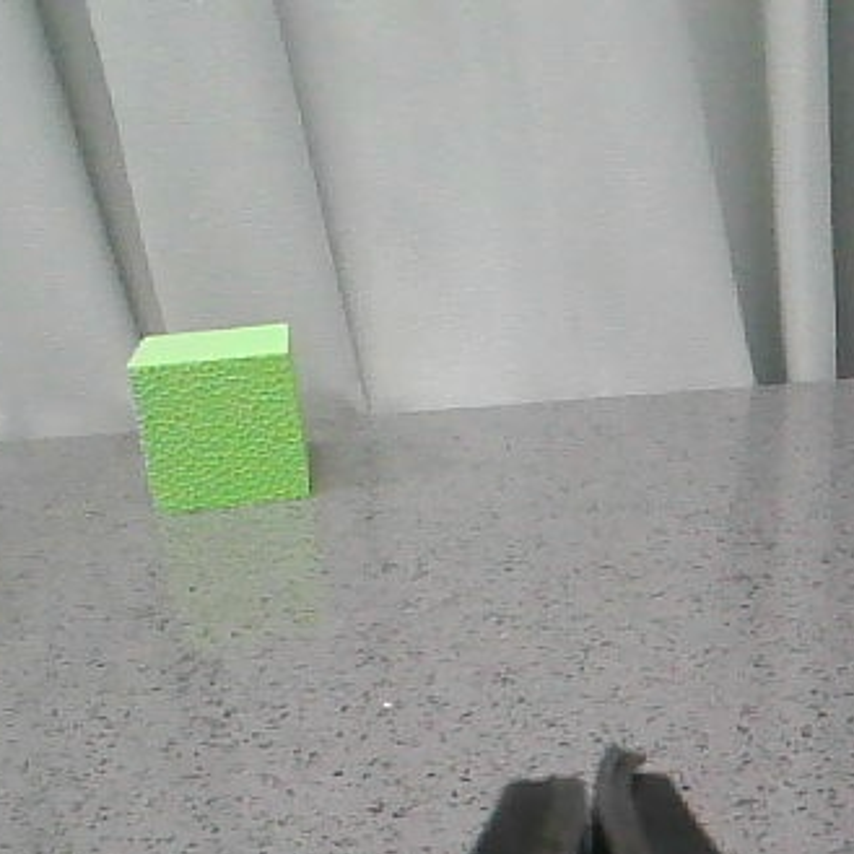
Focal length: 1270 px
Side to side, the width of the green cube is about 60 mm.
